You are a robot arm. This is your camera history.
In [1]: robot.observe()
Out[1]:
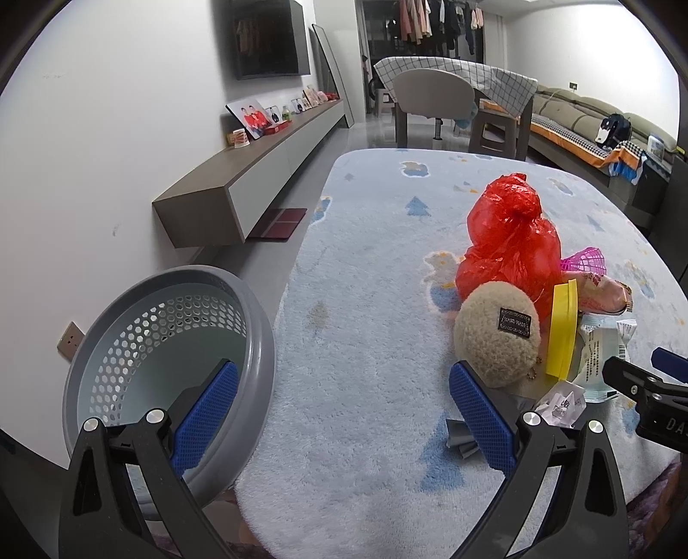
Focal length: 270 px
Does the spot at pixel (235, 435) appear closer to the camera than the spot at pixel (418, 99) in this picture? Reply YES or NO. YES.
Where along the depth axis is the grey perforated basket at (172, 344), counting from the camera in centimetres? 30.6 cm.
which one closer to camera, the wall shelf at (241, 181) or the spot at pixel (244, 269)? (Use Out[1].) The wall shelf at (241, 181).
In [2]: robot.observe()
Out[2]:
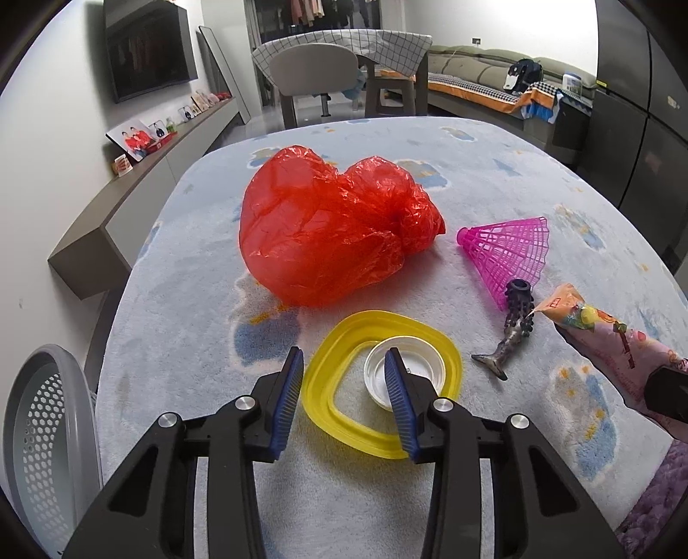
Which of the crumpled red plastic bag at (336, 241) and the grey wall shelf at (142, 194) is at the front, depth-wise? The crumpled red plastic bag.
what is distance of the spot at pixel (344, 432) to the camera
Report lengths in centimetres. 11.3 cm.
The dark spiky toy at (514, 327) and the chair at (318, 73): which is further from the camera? The chair.
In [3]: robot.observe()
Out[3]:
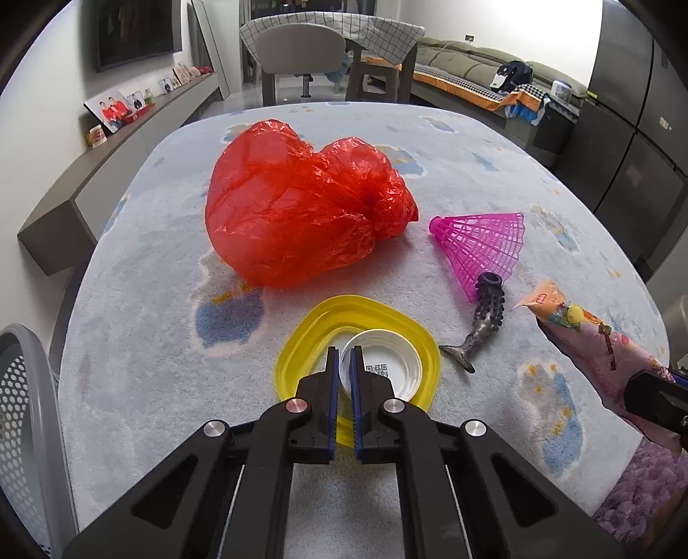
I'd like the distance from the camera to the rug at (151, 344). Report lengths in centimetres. 12.9 cm.
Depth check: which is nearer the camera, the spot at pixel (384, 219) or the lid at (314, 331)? The lid at (314, 331).
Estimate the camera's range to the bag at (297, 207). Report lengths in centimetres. 14.0 cm.
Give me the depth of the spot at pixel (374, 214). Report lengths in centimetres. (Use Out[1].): 33.6 cm.
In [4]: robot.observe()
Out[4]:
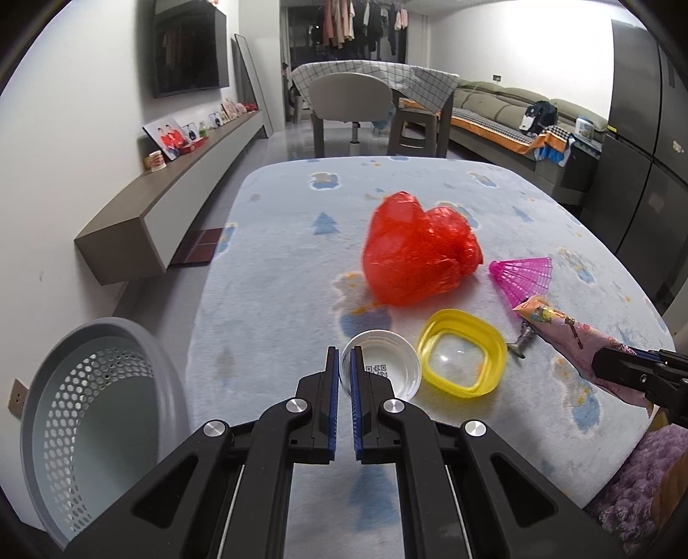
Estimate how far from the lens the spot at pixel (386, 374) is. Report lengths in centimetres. 12.9 cm.
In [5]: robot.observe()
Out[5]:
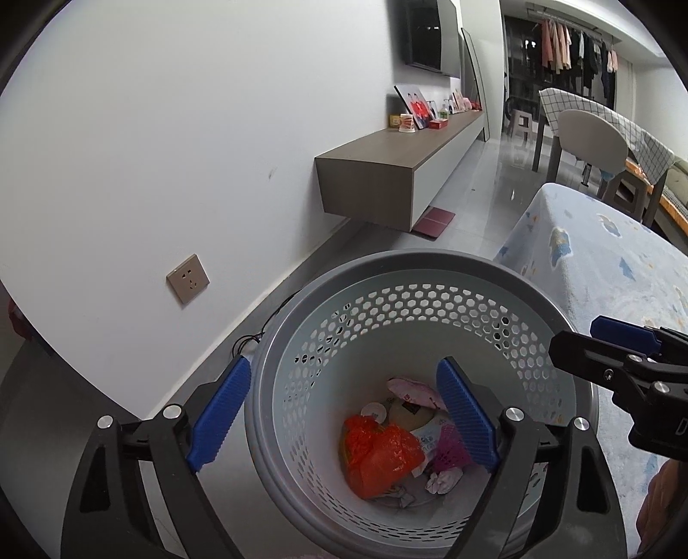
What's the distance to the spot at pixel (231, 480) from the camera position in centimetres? 43.7 cm.
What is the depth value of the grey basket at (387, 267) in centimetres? 25.4 cm.
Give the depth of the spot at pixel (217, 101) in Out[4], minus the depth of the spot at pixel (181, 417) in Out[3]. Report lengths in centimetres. 162.3 cm.
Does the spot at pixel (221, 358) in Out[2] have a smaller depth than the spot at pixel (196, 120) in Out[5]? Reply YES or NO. YES.
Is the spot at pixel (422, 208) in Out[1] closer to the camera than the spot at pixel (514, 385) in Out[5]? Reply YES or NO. NO.
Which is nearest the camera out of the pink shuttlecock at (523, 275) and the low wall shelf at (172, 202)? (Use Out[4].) The pink shuttlecock.
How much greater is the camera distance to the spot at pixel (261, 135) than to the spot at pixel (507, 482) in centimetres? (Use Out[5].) 52.4 cm.
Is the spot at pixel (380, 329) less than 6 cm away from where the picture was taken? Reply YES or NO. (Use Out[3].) NO.
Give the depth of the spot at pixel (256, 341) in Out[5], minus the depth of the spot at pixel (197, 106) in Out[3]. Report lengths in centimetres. -66.2 cm.
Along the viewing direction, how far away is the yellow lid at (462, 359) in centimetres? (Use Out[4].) 19.5 cm.
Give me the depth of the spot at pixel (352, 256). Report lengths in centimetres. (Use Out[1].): 27.6 cm.
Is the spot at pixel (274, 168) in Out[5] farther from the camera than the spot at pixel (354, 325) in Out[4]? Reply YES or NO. YES.
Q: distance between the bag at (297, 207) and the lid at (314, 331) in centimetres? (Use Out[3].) 6.8 cm.
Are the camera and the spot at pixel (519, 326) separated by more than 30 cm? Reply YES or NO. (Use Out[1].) NO.
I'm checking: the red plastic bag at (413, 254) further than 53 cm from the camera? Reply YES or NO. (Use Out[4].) NO.
